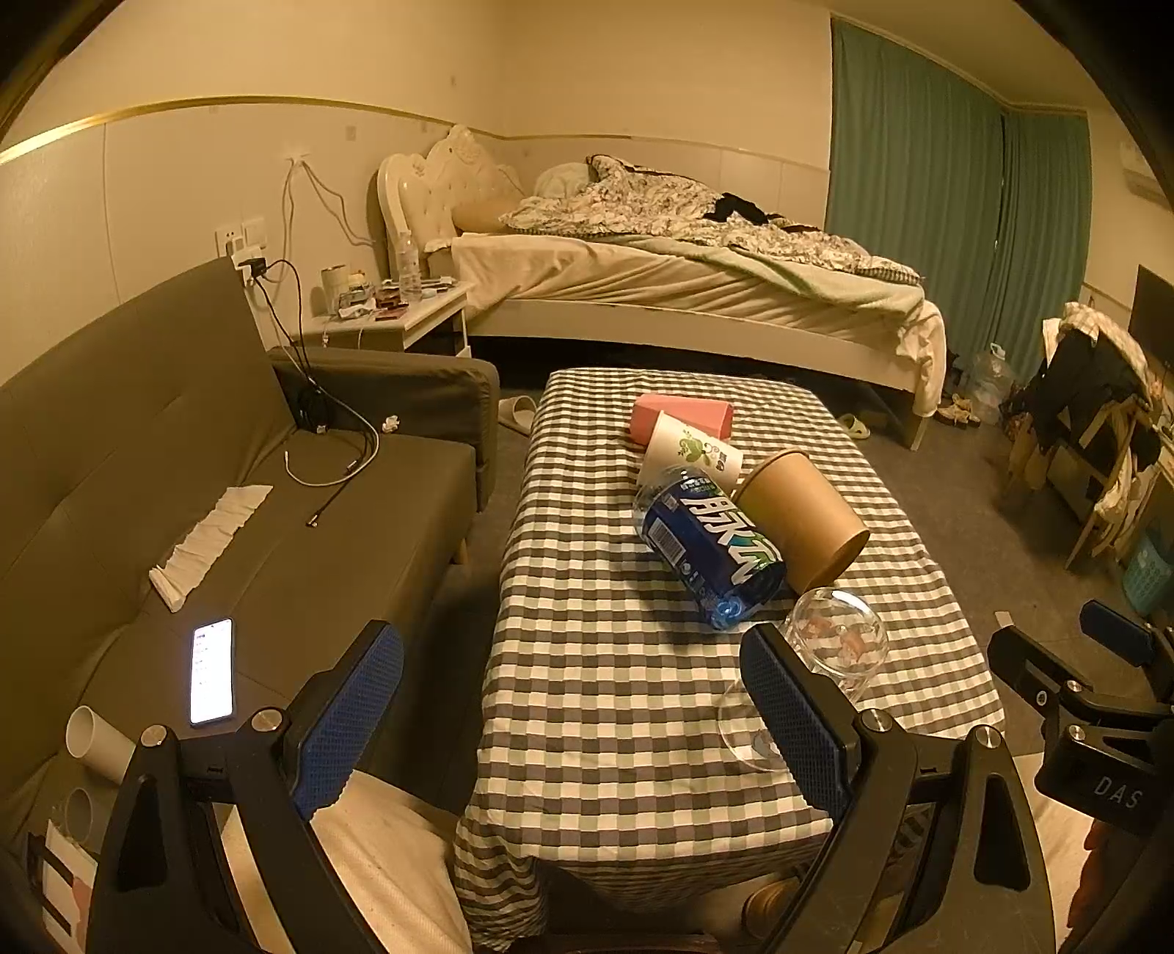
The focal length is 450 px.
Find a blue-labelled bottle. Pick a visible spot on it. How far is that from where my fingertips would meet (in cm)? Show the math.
Where the fingertips would meet: pixel (569, 620), depth ≈ 13.1 cm
Blue-labelled bottle: pixel (682, 514), depth ≈ 29.6 cm
Ahead = object depth - fingertip depth = 29.6 - 13.1 = 16.5 cm
Right of the fingertips ≈ 7.6 cm
Down from the fingertips ≈ -2.7 cm
Total distance = √(ahead² + right² + down²) = √(16.5² + 7.6² + (-2.7)²) = 18.4 cm
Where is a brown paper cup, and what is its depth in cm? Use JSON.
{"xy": [784, 494], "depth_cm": 30.0}
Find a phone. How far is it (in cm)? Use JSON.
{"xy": [210, 641], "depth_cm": 45.8}
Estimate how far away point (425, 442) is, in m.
0.854
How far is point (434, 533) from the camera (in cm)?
71.2
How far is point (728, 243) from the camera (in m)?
1.282
